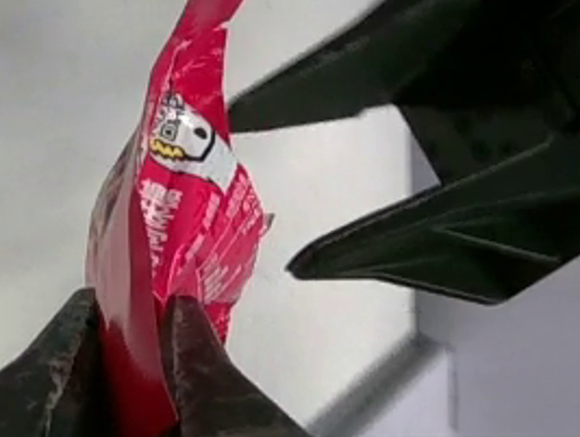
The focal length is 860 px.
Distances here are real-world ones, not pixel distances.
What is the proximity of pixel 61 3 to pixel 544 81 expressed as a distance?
0.228 m

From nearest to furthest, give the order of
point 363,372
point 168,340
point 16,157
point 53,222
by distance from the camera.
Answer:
1. point 168,340
2. point 16,157
3. point 53,222
4. point 363,372

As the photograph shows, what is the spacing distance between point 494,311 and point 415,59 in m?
0.573

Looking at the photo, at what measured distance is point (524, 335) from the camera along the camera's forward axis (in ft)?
2.601

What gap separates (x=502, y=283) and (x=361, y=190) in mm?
393

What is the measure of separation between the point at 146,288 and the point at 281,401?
48.1 centimetres

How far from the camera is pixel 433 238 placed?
0.234 metres

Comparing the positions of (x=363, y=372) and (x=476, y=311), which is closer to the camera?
(x=363, y=372)

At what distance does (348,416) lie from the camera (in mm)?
680

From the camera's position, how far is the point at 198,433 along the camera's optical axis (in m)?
0.084

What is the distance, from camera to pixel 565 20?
25.0 centimetres

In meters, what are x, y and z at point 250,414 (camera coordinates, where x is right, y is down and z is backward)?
(-0.004, 0.021, -0.091)

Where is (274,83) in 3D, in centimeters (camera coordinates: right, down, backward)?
(-0.5, -3.7, -23.7)

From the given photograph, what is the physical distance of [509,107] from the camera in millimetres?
265

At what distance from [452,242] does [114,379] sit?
0.448 feet

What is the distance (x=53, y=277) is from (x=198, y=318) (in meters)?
0.290

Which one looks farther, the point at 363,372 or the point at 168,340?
the point at 363,372

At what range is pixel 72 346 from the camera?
11.1 cm

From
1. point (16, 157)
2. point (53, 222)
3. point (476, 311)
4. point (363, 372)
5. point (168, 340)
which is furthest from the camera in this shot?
point (476, 311)

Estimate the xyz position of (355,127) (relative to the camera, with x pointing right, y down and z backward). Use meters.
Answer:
(0.046, -0.066, -0.634)

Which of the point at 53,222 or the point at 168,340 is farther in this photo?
the point at 53,222

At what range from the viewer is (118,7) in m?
0.417

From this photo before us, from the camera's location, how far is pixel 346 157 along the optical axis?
63.0 cm
